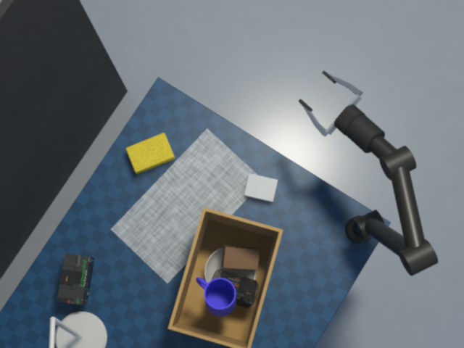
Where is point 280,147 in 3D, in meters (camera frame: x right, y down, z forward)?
(0.174, -0.094, 2.709)

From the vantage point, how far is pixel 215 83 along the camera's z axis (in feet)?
9.00

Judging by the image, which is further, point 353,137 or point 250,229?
point 250,229

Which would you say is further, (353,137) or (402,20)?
(402,20)

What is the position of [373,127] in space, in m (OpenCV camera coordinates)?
(0.311, -0.101, 1.673)

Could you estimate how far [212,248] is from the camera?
2.04m

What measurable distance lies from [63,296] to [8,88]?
549 millimetres

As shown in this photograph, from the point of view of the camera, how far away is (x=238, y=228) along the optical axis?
2.05 metres

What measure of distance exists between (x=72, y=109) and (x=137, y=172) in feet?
1.30

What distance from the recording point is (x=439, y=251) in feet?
8.71

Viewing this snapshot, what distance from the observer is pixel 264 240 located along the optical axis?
6.710 feet

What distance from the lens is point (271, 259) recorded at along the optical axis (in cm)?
182.4

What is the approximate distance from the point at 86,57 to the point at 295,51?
2.921ft

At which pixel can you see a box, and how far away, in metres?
(260, 188), 2.045 metres

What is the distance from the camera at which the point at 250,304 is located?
6.320 feet

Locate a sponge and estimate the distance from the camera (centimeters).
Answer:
(150, 154), 204.3 centimeters

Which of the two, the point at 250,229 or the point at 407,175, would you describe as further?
the point at 250,229

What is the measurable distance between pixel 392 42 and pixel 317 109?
0.37m

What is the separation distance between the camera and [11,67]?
1.74m
